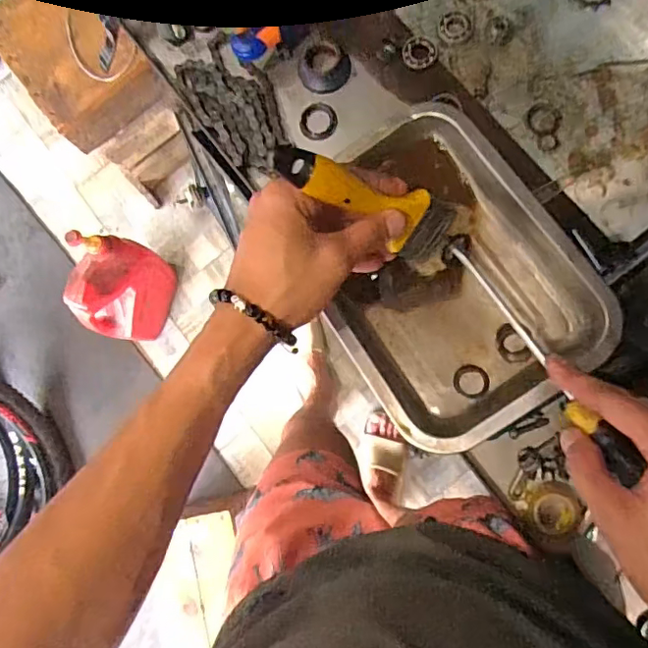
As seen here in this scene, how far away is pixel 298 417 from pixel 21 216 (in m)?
1.001

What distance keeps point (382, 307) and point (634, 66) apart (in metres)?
0.297

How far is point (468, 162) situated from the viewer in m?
0.474

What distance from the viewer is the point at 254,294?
342 mm

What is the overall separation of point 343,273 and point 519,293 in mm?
192

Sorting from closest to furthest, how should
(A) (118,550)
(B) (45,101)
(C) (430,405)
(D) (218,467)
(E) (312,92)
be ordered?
(A) (118,550) → (C) (430,405) → (E) (312,92) → (B) (45,101) → (D) (218,467)

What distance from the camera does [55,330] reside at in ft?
4.908

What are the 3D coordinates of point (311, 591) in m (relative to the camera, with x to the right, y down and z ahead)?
(-0.009, 0.204, 0.421)

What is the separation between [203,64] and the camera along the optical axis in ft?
1.712

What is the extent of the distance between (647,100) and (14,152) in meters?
1.575

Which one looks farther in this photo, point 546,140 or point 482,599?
point 546,140

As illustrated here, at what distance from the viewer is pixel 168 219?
1.465 metres

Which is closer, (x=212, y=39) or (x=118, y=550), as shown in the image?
(x=118, y=550)

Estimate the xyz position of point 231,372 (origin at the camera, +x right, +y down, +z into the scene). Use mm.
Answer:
(-56, 29, 333)

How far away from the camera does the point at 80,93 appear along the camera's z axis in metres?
1.046

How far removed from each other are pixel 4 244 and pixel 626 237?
154.3 cm

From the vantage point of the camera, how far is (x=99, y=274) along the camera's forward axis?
46.04 inches

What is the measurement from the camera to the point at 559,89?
0.482 meters

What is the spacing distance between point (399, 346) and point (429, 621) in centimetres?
22.0

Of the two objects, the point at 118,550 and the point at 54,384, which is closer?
the point at 118,550

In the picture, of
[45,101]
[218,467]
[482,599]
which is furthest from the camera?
[218,467]

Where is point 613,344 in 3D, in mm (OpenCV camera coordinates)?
(212, 15, 406)

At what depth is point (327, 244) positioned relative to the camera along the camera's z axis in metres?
0.347
